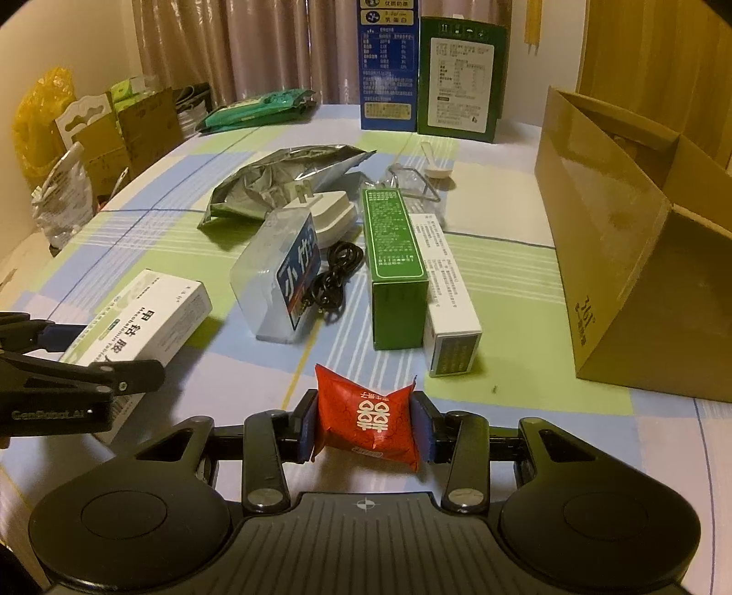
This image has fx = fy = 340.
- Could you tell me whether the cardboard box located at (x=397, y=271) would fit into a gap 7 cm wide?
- Yes.
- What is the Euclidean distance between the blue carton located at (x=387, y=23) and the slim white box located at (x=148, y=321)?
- 49.2 cm.
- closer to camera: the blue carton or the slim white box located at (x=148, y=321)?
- The slim white box.
